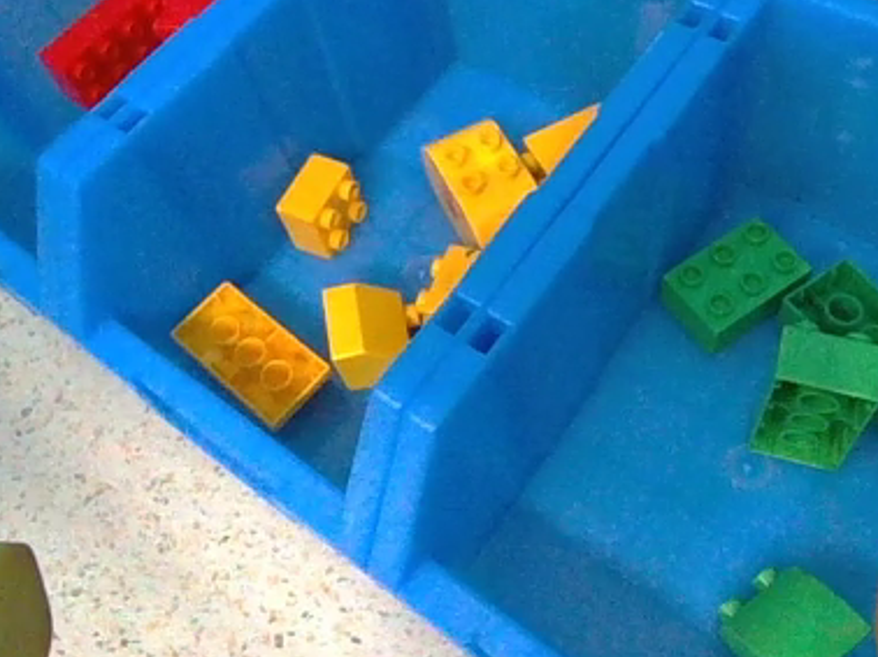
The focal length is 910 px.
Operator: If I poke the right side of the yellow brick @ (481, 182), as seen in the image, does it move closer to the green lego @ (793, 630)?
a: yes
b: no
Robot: b
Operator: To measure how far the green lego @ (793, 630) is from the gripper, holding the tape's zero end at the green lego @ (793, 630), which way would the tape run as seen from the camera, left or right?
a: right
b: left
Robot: b
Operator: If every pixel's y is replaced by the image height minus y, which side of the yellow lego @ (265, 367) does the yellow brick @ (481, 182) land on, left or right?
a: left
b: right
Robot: b
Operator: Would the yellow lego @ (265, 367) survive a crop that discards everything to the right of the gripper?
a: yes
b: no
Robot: a
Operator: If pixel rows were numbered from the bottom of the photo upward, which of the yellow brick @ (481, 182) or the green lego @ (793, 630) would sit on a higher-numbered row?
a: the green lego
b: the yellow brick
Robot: b
